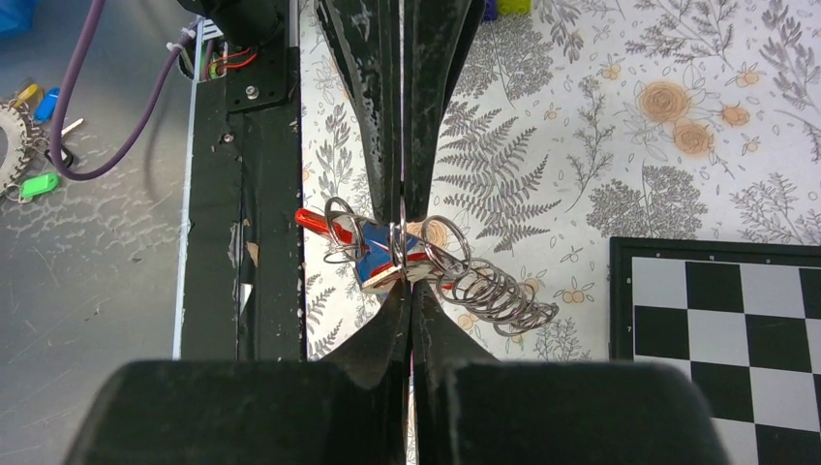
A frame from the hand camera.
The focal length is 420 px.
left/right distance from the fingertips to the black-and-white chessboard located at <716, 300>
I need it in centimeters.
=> right: 21.4 cm
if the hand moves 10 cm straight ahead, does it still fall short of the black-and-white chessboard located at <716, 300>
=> no
